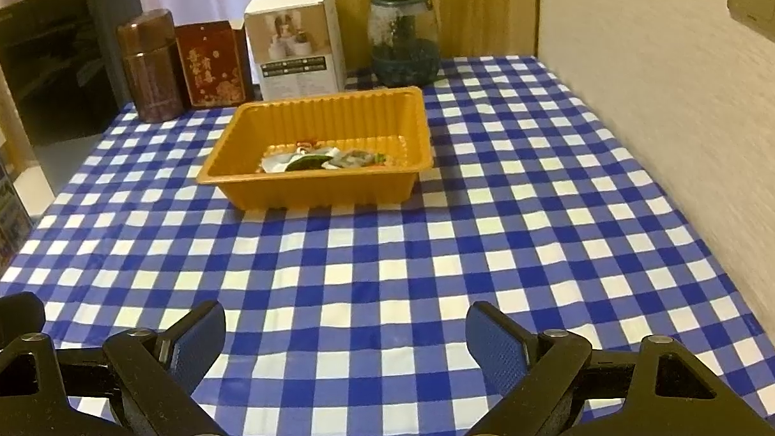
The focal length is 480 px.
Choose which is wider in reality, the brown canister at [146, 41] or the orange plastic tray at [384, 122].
the orange plastic tray
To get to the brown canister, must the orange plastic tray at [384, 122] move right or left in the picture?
left
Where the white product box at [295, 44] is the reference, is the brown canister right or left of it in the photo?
left
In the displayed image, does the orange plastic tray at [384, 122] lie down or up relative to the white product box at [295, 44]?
down
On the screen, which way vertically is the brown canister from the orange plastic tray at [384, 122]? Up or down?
up
